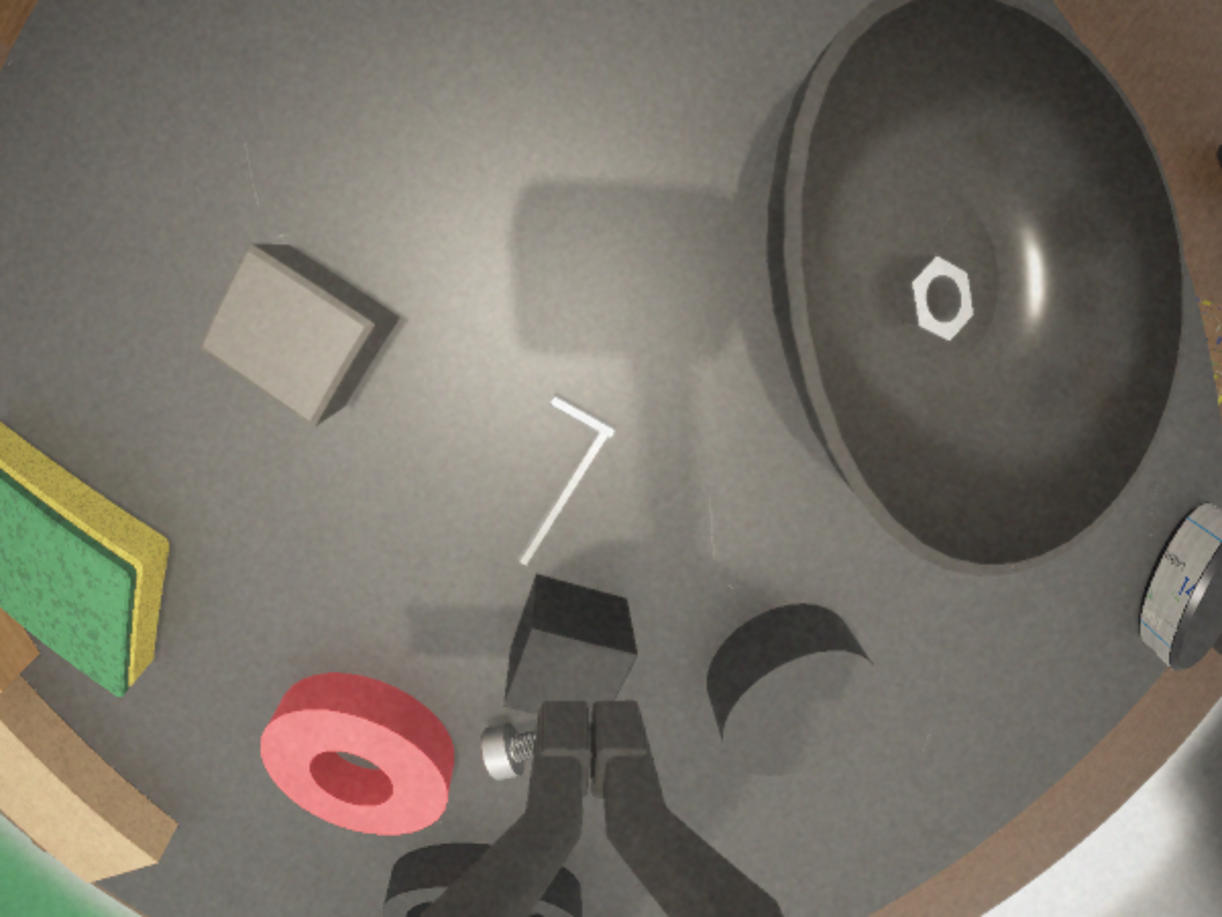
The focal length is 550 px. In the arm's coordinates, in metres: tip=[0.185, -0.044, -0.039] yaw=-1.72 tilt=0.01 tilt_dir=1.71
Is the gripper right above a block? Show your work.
Block: at (569, 646)
Spot straight below the gripper: (585, 668)
Error right in the picture: about -0.004 m
Error up in the picture: about 0.007 m
Picture right, in the arm's axes = (cos(yaw), sin(yaw)) = (cos(-1.72), sin(-1.72)) = (-0.149, -0.989)
Picture up, in the arm's axes = (-sin(yaw), cos(yaw)) = (0.989, -0.149)
Move = error right * picture right + error up * picture up = -0.004 * (-0.149, -0.989) + 0.007 * (0.989, -0.149) = (0.008, 0.003) m
New position = tip + move = (0.185, -0.044) + (0.008, 0.003) = (0.193, -0.041) m
Length of the move = sqrt(0.008^2 + 0.003^2) = 0.009 m
Lined up (within 0.02 m)? 0.009 < 0.02, so yes
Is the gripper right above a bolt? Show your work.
Bolt: at (506, 750)
Spot straight below the gripper: (585, 668)
Error right in the picture: about -0.023 m
Error up in the picture: about -0.047 m
Picture right, in the arm's axes = (cos(yaw), sin(yaw)) = (cos(-1.72), sin(-1.72)) = (-0.149, -0.989)
Picture up, in the arm's axes = (-sin(yaw), cos(yaw)) = (0.989, -0.149)
Move = error right * picture right + error up * picture up = -0.023 * (-0.149, -0.989) + (-0.047) * (0.989, -0.149) = (-0.043, 0.030) m
New position = tip + move = (0.185, -0.044) + (-0.043, 0.030) = (0.142, -0.014) m
Length of the move = sqrt((-0.043)^2 + 0.030^2) = 0.052 m
Lined up (within 0.02 m)? 0.052 >= 0.02, so no
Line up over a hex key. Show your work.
Hex key: at (575, 475)
Spot straight below the gripper: (585, 668)
Error right in the picture: about -0.003 m
Error up in the picture: about 0.043 m
Picture right, in the arm's axes = (cos(yaw), sin(yaw)) = (cos(-1.72), sin(-1.72)) = (-0.149, -0.989)
Picture up, in the arm's axes = (-sin(yaw), cos(yaw)) = (0.989, -0.149)
Move = error right * picture right + error up * picture up = -0.003 * (-0.149, -0.989) + 0.043 * (0.989, -0.149) = (0.043, -0.003) m
New position = tip + move = (0.185, -0.044) + (0.043, -0.003) = (0.228, -0.047) m
Length of the move = sqrt(0.043^2 + (-0.003)^2) = 0.043 m
Lined up already (within 0.02 m)? 0.043 >= 0.02, so no
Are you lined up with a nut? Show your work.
Nut: at (948, 296)
Spot straight below the gripper: (585, 668)
Error right in the picture: about 0.095 m
Error up in the picture: about 0.101 m
Picture right, in the arm's axes = (cos(yaw), sin(yaw)) = (cos(-1.72), sin(-1.72)) = (-0.149, -0.989)
Picture up, in the arm's axes = (-sin(yaw), cos(yaw)) = (0.989, -0.149)
Move = error right * picture right + error up * picture up = 0.095 * (-0.149, -0.989) + 0.101 * (0.989, -0.149) = (0.086, -0.109) m
New position = tip + move = (0.185, -0.044) + (0.086, -0.109) = (0.271, -0.153) m
Length of the move = sqrt(0.086^2 + (-0.109)^2) = 0.139 m
Lined up (within 0.02 m)? 0.139 >= 0.02, so no
